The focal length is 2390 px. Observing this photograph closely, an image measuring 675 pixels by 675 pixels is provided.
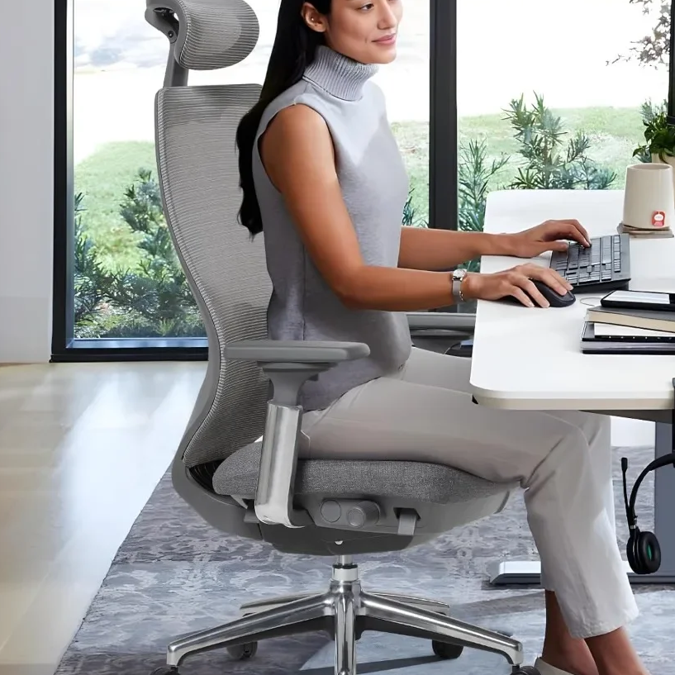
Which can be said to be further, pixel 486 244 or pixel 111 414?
pixel 111 414

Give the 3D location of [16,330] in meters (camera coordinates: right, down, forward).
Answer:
(-1.15, -0.03, 8.55)

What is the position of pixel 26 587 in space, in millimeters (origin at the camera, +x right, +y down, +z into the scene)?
(-665, 532, 5099)

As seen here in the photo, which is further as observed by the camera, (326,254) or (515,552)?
(515,552)

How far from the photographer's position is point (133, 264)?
8.80m

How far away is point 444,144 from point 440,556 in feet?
11.2

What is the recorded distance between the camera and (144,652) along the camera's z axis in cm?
448

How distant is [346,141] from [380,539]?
2.08 ft

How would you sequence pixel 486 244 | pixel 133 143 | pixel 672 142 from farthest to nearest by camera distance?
1. pixel 133 143
2. pixel 672 142
3. pixel 486 244

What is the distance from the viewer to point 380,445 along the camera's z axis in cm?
363

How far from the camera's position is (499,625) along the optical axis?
15.3 ft

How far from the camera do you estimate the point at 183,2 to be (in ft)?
12.6

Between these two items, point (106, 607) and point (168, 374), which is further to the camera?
point (168, 374)

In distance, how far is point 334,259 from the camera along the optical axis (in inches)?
141

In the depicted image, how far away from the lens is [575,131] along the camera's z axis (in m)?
8.55

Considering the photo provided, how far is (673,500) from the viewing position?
16.7ft

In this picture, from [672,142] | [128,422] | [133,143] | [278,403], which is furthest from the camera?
[133,143]

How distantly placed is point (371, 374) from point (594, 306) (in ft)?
1.65

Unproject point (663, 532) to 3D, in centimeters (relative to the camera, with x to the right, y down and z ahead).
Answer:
(70, 42, 510)

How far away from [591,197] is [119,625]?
156 cm

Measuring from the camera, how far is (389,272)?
3.61 meters

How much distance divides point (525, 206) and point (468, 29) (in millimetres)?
3253

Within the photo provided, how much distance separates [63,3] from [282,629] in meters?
4.53
